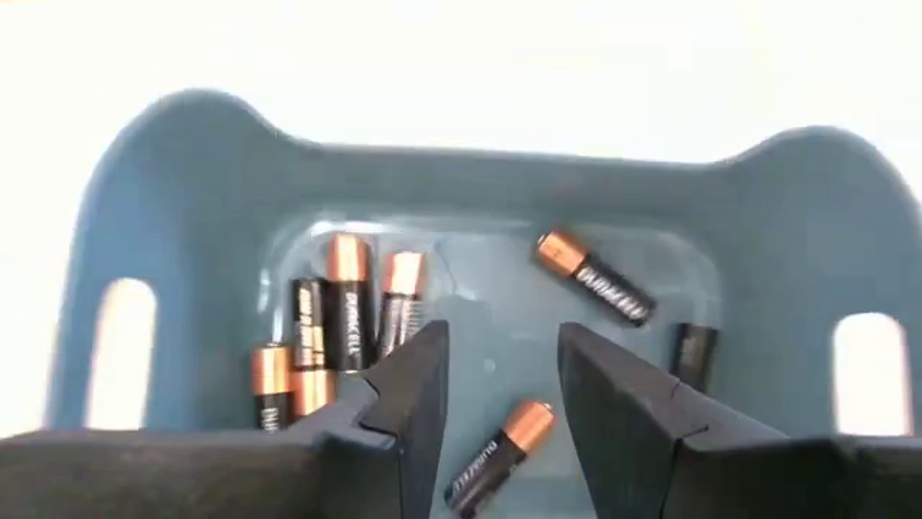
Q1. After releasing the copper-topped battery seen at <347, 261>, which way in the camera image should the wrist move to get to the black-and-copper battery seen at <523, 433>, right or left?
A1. Right

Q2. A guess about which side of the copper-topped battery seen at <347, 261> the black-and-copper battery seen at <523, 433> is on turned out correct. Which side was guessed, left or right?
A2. Right

